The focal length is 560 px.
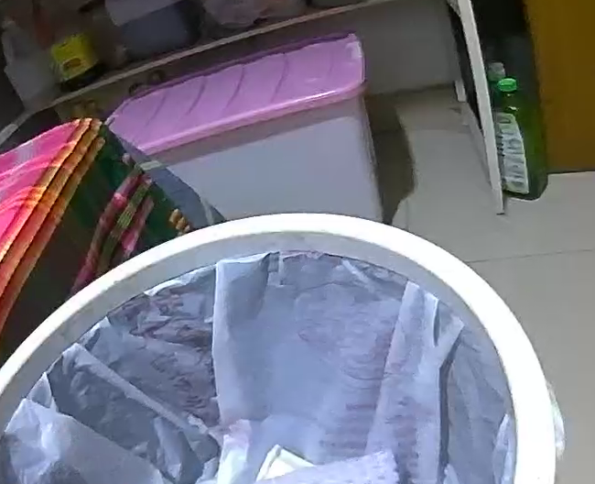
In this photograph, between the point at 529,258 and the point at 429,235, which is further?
the point at 429,235

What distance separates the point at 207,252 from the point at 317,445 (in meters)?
0.124

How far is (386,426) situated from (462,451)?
0.154 feet

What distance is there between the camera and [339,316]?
10.66 inches

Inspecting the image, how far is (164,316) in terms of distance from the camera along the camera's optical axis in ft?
0.946

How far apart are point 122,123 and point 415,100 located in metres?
0.717

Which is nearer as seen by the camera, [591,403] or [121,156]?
[121,156]

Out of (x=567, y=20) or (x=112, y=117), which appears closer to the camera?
(x=567, y=20)

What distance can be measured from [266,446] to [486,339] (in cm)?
17.8

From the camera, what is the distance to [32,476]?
0.227 meters

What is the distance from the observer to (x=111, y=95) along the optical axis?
4.318 feet

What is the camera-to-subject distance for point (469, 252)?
38.22 inches

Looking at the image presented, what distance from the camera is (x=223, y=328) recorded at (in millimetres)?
290

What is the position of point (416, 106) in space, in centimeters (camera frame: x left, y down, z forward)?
(-29.8, -35.6, 140.0)

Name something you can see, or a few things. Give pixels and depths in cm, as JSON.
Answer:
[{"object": "white trash bin", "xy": [453, 271], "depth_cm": 21.3}]

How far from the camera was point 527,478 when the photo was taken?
0.139 m

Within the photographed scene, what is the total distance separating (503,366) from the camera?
17.5 cm

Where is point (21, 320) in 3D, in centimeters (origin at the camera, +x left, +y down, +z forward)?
(15.7, 3.8, 29.4)
